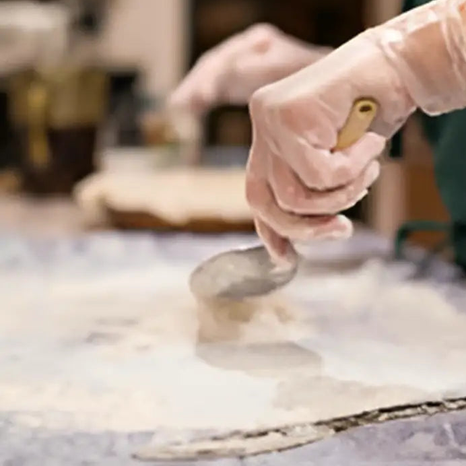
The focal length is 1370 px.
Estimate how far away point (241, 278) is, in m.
0.913
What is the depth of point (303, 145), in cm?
77.4
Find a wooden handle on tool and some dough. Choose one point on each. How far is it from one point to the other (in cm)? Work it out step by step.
Wooden handle on tool: pixel (357, 123), depth ~ 78.2 cm
Dough: pixel (168, 194), depth ~ 143.0 cm
Offset in the image plane ~ 20.1 cm
Depth offset = 143.0 - 78.2 = 64.8 cm
Straight-line distance = sqrt(offset in the image plane**2 + depth offset**2) = sqrt(20.1**2 + 64.8**2) = 67.8 cm
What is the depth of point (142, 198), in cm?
140.1
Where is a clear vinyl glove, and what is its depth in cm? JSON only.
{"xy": [326, 104], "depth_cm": 77.0}
